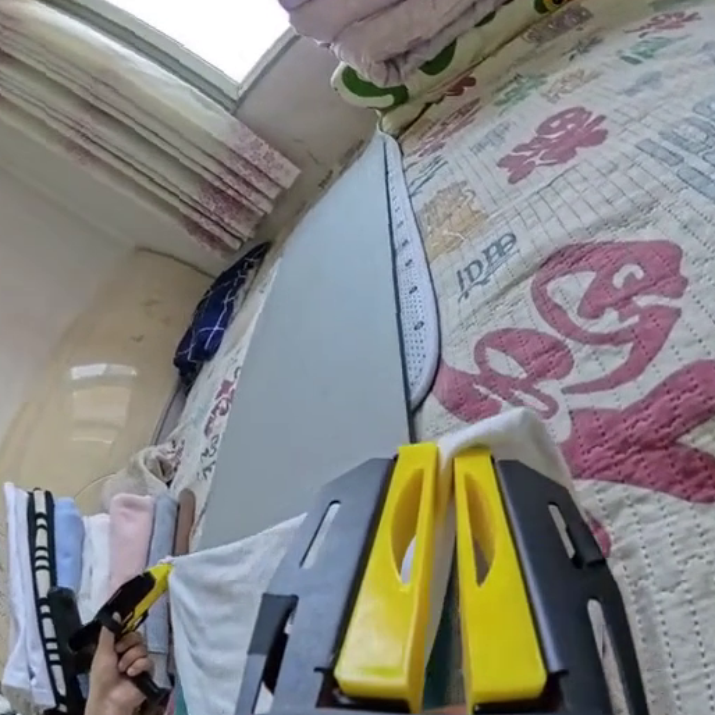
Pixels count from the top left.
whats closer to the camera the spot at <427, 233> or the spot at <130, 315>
The spot at <427, 233>.
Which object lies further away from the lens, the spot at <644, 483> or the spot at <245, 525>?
The spot at <245, 525>.
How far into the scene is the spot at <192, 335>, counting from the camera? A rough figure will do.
168 cm.
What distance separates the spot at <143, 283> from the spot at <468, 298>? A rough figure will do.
208 cm.
